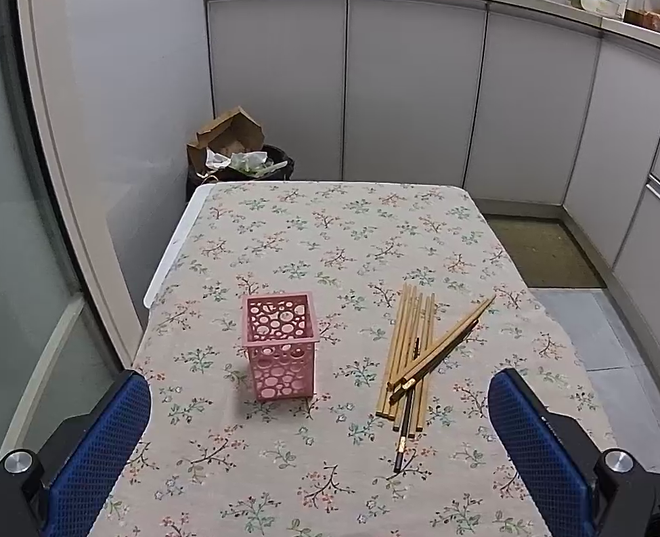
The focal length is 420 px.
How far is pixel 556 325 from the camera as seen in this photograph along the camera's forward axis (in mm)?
562

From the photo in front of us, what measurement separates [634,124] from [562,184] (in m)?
0.42

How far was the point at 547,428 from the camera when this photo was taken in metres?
0.08

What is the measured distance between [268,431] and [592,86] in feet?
4.42

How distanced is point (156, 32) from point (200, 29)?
0.30 m

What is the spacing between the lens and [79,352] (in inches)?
15.43

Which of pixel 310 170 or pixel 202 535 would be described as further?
pixel 310 170

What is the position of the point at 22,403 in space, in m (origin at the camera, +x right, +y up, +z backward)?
(-0.273, -0.123, -0.284)

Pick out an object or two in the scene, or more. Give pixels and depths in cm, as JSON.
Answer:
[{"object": "upright pink holder", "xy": [279, 346], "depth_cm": 41.4}, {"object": "floral tablecloth", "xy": [323, 500], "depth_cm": 36.7}]

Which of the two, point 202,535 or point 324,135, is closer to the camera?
point 202,535

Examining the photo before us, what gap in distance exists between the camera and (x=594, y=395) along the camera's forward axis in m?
0.45

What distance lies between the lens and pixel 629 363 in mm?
878

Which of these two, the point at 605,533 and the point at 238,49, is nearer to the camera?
the point at 605,533

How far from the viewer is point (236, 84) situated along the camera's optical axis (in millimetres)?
1132

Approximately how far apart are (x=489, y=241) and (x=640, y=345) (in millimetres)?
648

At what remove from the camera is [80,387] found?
0.39 m

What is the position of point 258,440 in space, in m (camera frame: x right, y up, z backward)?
(-0.077, -0.186, -0.420)

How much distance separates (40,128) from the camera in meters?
0.29
